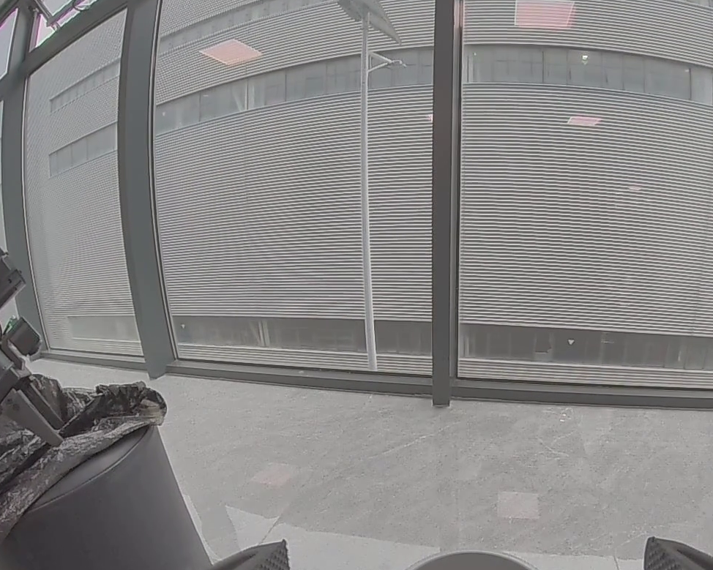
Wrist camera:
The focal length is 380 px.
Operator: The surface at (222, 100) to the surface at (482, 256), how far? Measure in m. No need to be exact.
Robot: I get 1.30 m.
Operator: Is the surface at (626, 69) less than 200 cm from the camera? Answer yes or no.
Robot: Yes
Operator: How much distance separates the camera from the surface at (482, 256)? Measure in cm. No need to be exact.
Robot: Looks like 133 cm.
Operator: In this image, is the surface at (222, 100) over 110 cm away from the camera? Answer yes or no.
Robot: Yes
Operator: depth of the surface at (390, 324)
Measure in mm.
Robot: It's 1527 mm away.
